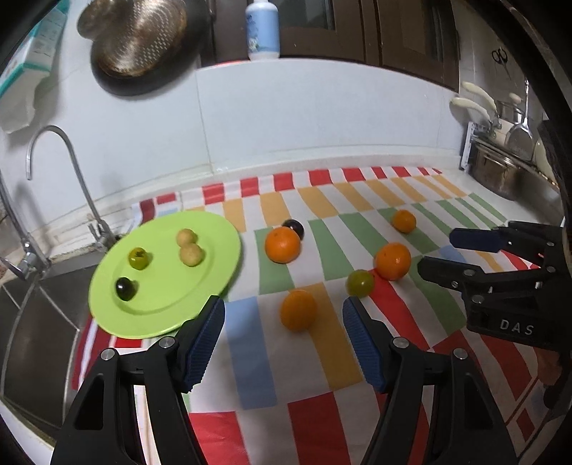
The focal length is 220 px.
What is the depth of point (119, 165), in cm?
32.5
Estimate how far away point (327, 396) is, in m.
0.135
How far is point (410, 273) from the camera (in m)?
0.222
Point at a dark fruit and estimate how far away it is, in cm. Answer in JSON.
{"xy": [125, 288], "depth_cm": 20.2}
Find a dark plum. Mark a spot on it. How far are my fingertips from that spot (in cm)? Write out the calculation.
Where the fingertips would meet: pixel (283, 300), depth: about 13.1 cm
Dark plum: pixel (293, 228), depth: about 27.0 cm
Ahead = object depth - fingertip depth = 27.0 - 13.1 = 13.9 cm
Right of the fingertips: about 1.3 cm
Down from the fingertips: about -5.3 cm
Straight-line distance = sqrt(ahead^2 + right^2 + down^2) = sqrt(13.9^2 + 1.3^2 + (-5.3)^2) = 14.9 cm
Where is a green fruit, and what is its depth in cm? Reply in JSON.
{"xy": [138, 258], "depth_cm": 23.9}
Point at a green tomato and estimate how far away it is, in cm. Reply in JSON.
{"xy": [360, 283], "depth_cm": 19.6}
